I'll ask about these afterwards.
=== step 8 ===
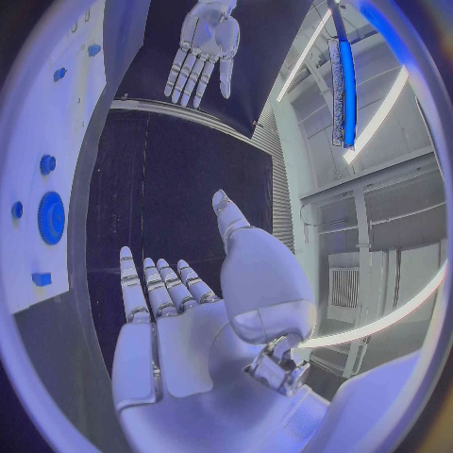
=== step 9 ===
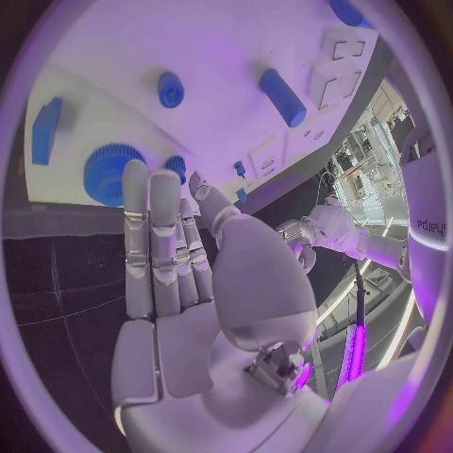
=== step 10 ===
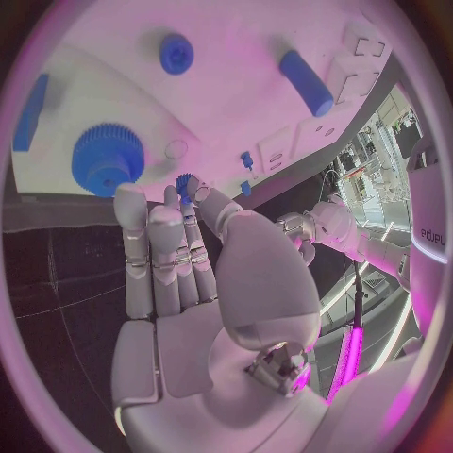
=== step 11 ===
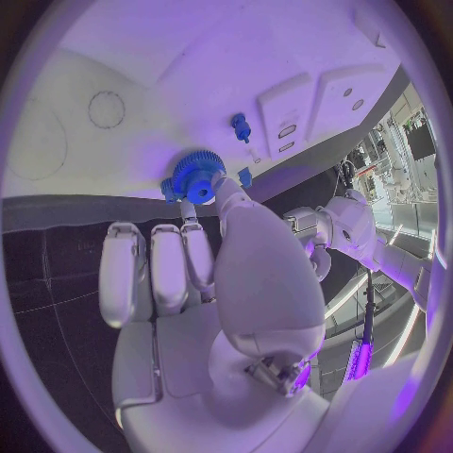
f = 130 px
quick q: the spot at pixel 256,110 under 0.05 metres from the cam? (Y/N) N
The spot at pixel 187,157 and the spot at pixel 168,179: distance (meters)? 0.034 metres
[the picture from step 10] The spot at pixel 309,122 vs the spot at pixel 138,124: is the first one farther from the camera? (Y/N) Y
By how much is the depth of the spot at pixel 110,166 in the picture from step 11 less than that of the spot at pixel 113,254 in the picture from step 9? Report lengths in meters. 0.474 metres
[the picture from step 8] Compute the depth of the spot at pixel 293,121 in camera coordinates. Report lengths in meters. 1.948 metres
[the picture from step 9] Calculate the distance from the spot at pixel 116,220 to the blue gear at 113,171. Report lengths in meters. 0.123 metres
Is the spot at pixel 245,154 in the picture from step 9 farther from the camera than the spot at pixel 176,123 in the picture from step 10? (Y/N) Y
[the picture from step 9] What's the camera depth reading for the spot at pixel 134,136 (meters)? 0.079 metres
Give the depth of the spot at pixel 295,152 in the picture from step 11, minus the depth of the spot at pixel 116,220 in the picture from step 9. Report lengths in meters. 0.032 metres
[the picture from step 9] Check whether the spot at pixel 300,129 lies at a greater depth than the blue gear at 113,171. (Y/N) Y
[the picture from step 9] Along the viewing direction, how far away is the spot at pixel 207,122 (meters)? 0.096 metres
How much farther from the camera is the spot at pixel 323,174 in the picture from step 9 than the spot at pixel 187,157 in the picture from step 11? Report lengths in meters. 0.463 metres
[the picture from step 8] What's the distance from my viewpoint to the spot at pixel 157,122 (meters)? 0.691 metres
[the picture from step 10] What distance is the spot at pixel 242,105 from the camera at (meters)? 0.088 metres
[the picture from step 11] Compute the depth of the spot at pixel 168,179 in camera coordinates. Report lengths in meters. 0.141 metres
